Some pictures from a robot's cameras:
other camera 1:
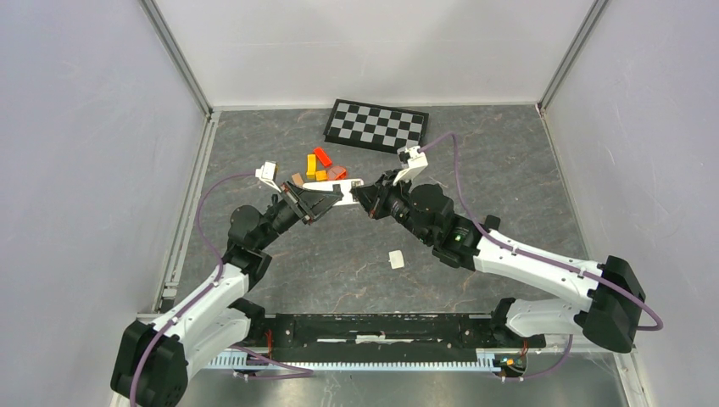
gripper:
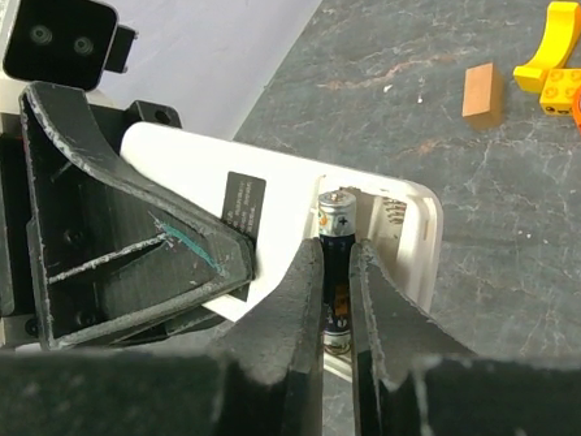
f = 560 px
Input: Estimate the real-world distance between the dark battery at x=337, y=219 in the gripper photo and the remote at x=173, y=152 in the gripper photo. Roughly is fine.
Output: 3 inches
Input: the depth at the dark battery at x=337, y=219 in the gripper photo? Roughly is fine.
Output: 5 inches
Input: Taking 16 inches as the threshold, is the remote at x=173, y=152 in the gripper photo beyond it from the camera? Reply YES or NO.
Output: NO
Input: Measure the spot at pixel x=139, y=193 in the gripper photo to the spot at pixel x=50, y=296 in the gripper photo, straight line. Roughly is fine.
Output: 2 inches
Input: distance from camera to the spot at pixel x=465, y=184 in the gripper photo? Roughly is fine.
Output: 18 inches
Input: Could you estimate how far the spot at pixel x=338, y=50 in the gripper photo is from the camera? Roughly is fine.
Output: 25 inches
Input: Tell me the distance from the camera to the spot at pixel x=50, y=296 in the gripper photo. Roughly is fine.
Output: 8 inches
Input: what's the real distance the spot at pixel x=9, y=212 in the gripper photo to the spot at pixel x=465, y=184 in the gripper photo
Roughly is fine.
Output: 14 inches
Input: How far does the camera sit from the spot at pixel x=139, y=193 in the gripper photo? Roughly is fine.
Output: 7 inches
